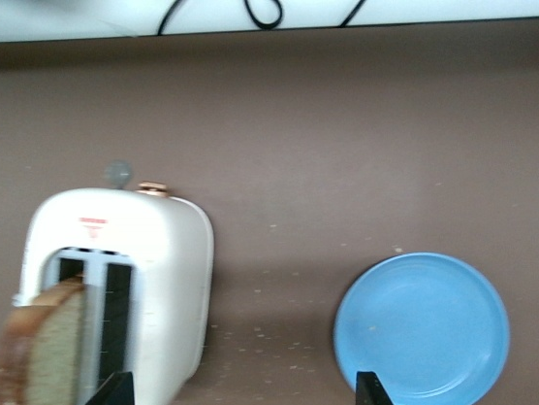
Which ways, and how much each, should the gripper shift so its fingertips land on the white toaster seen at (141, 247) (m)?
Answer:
0.095 m left; 0.042 m up; 0.146 m forward
